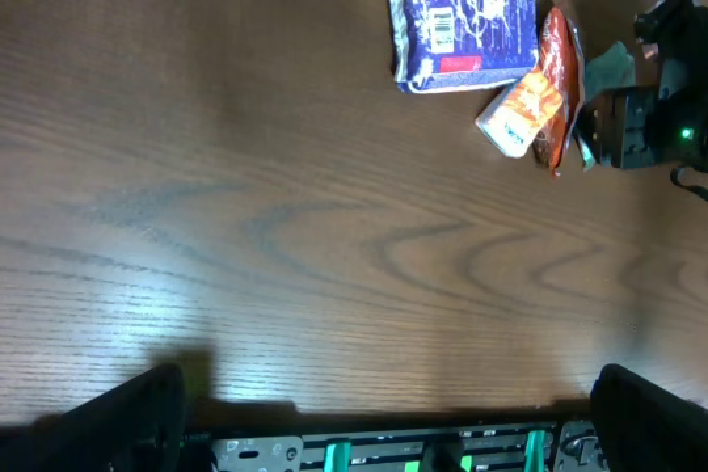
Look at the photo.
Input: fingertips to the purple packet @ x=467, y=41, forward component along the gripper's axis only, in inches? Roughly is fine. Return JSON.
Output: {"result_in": 12}
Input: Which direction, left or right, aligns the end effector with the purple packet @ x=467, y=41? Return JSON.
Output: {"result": "right"}
